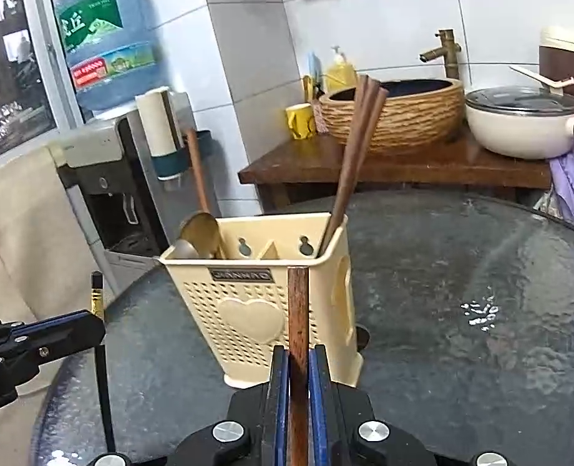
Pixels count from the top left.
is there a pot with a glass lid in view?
yes, there is
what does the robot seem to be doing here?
it seems to be handling a chopstick at the utensil holder.
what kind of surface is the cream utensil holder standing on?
a dark, shiny tabletop
How far off is the brown chopstick at (297, 316) from whoever took this picture? Give it in cm.
Approximately 12.2 cm.
